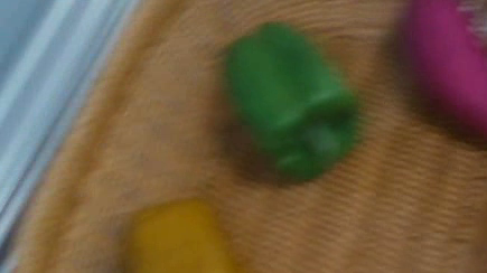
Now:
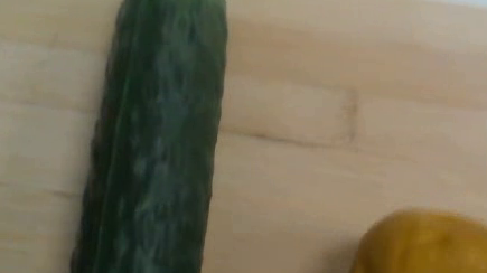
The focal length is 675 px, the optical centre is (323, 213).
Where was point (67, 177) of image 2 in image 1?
out of view
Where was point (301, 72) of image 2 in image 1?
out of view
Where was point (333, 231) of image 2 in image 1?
out of view
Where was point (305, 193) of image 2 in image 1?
out of view
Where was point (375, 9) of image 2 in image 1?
out of view
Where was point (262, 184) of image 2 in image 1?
out of view
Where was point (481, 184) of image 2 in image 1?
out of view
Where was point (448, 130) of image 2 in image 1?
out of view
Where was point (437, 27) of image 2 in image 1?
out of view
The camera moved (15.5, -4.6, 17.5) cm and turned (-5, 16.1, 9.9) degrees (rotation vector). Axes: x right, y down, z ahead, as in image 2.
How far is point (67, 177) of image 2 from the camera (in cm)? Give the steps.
In image 1: out of view, so can't triangulate
Depth: about 24.0 cm
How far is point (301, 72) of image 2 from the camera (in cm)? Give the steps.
In image 1: out of view, so can't triangulate
Depth: about 25.9 cm
